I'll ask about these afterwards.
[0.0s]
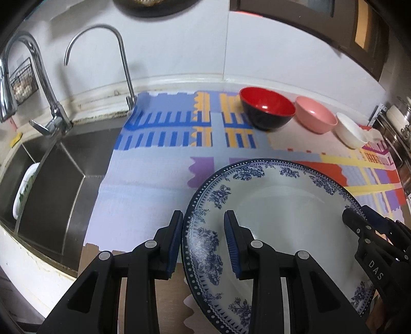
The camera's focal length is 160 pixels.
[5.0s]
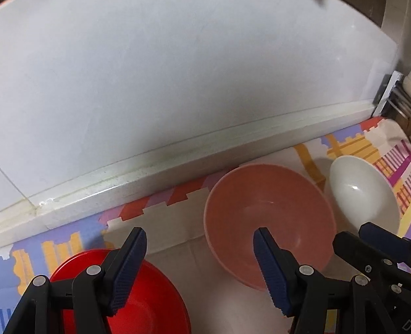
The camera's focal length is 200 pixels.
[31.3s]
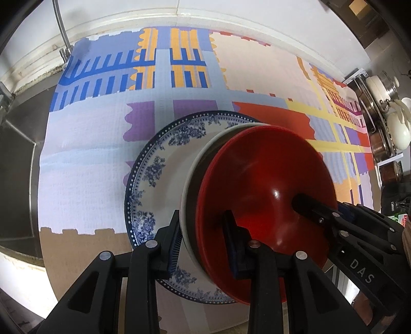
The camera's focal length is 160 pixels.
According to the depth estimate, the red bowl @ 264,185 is 14.2 centimeters from the camera.
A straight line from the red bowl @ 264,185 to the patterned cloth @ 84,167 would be 20.0 centimeters long.
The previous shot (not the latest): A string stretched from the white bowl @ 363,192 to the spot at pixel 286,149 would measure 13.9 centimeters.
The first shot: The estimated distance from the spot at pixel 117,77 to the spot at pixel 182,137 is 29.3 centimeters.
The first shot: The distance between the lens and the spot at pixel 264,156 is 26.1 centimeters.
